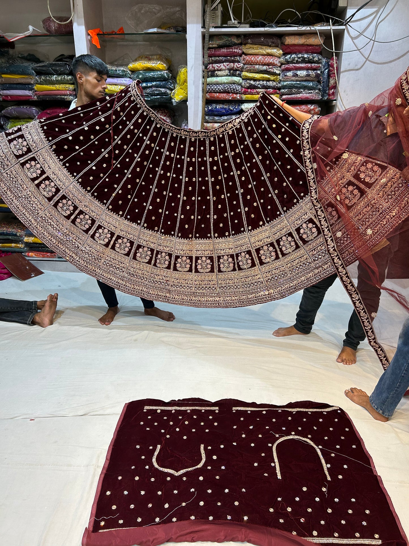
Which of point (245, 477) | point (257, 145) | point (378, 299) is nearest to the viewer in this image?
point (245, 477)

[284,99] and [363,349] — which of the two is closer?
[363,349]

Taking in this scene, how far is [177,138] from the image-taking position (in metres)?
2.05

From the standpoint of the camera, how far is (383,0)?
2721 millimetres

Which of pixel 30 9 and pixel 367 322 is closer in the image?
pixel 367 322

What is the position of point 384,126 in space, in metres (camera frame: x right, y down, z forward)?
(0.71, -0.58, 1.52)

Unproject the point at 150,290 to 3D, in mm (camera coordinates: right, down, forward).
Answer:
(-300, 97, 2123)

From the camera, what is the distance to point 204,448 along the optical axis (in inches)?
57.5

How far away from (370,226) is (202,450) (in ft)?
3.75

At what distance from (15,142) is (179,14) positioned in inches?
74.3

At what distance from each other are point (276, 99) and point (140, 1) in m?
2.00

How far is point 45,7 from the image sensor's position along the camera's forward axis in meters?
3.15

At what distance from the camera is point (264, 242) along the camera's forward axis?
1974 mm

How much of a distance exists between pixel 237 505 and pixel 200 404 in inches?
19.6

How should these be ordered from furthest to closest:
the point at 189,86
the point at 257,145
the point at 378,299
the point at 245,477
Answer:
the point at 189,86, the point at 257,145, the point at 378,299, the point at 245,477

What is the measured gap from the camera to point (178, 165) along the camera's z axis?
207 cm

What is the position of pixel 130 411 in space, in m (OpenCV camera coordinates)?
(-0.32, 0.59, 1.63)

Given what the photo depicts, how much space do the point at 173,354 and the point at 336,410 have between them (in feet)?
2.80

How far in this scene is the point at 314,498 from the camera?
1.27 meters

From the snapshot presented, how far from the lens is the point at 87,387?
1787 mm

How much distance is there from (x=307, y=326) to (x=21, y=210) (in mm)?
1735

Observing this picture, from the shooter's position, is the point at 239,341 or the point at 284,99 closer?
the point at 239,341

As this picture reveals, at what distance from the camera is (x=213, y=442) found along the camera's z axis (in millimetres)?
1486
